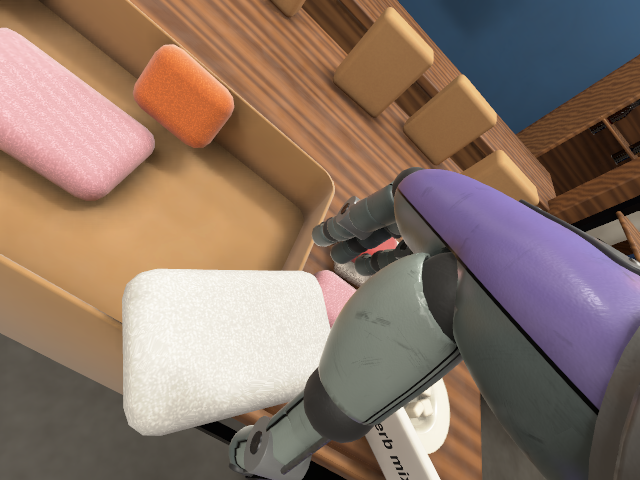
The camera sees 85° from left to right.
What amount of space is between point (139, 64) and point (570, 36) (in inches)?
121.16

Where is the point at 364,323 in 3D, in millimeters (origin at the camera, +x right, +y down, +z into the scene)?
(11, 20, 85)

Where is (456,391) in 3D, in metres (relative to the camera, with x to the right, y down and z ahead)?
(0.281, 0.312, 0.726)

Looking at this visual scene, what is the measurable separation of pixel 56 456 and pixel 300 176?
98.1 cm

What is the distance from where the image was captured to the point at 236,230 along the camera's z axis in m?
0.554

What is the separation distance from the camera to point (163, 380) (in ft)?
0.834

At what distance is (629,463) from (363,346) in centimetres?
5.1

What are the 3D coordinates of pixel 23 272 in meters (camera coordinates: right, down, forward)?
(-0.229, 0.025, 0.272)

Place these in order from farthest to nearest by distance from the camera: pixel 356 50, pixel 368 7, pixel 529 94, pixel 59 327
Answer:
1. pixel 529 94
2. pixel 368 7
3. pixel 356 50
4. pixel 59 327

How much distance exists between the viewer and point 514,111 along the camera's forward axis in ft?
9.669

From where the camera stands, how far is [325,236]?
192 mm

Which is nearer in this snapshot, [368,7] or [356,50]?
[356,50]

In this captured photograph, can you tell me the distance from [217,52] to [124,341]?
66.2cm

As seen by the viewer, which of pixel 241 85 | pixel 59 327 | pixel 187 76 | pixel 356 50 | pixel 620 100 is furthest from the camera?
pixel 620 100

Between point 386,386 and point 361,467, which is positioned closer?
point 386,386

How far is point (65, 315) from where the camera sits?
298mm

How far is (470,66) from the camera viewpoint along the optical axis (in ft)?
9.217

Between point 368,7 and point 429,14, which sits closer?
point 368,7

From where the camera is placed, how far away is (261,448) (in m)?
0.112

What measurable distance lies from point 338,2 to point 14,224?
1.580 m

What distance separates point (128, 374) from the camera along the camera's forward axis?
25.7 centimetres

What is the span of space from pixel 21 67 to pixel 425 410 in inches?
29.88

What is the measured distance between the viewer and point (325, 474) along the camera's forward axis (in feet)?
2.864
